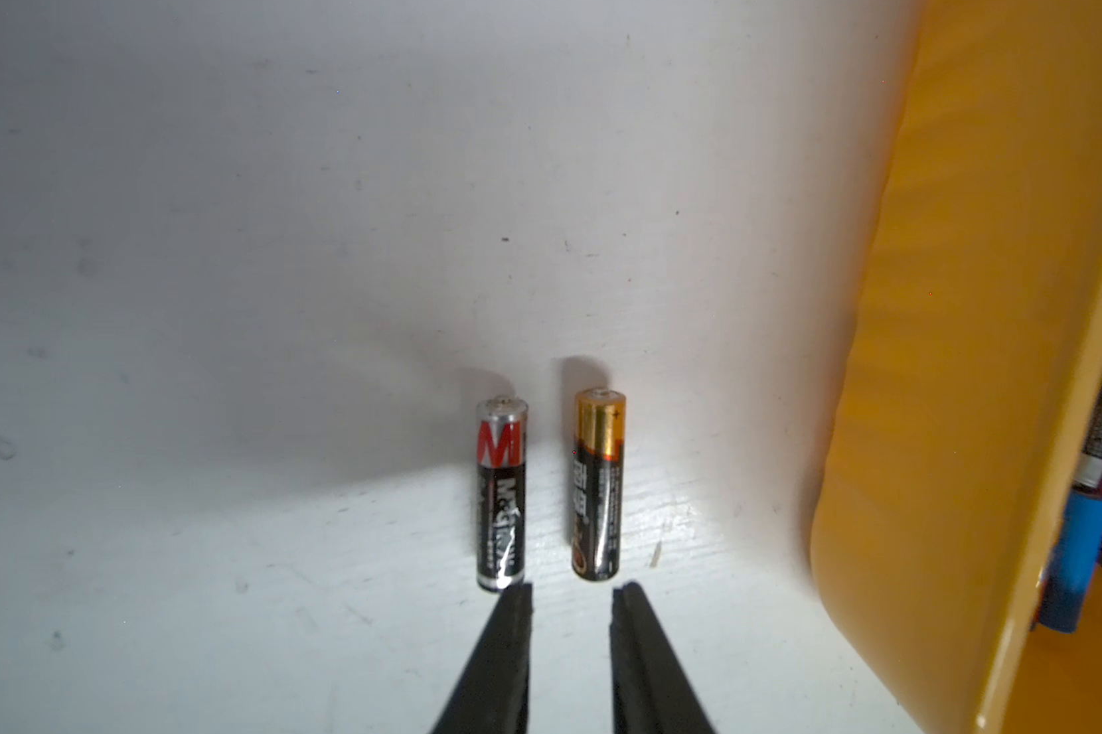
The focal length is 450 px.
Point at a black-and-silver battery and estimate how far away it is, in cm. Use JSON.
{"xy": [500, 503], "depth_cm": 11.5}
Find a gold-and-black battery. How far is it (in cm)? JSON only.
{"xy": [597, 486], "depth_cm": 12.0}
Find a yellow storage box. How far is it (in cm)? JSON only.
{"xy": [944, 371], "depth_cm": 10.1}
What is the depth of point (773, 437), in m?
0.14
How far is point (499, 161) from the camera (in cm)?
11.3
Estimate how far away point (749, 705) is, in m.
0.16
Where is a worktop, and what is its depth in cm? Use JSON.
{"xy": [220, 234], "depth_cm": 10.5}
